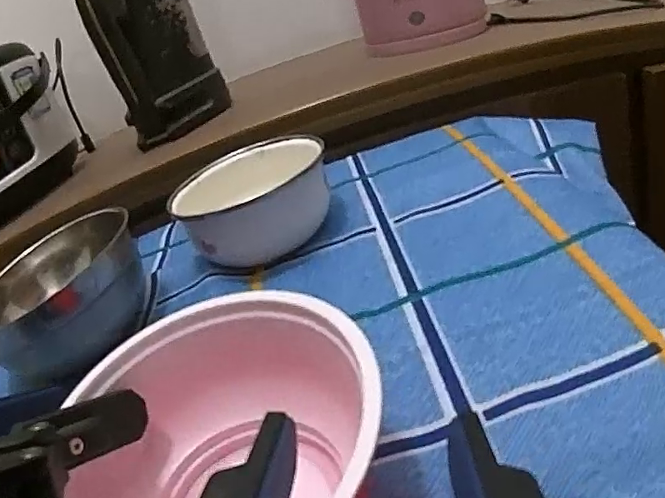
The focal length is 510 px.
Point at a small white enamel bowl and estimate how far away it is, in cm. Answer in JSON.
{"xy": [259, 201], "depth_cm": 26.6}
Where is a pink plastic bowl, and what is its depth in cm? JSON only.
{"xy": [222, 362], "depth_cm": 17.9}
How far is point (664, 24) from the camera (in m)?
0.395
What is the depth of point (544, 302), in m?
0.208
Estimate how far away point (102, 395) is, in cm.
15.2
